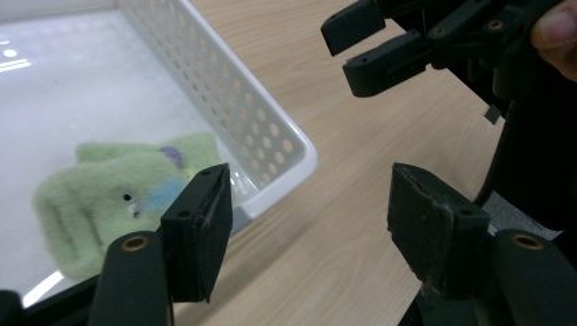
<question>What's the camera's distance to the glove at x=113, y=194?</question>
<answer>The camera is 16.3cm from the glove at x=113, y=194.</answer>
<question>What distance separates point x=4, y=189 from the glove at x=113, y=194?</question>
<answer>Just about 9.6cm.</answer>
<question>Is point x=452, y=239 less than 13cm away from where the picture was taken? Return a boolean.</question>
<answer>True</answer>
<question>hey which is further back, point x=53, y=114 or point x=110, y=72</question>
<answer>That's point x=110, y=72.</answer>
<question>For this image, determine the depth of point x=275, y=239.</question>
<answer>That's 24.0cm.</answer>
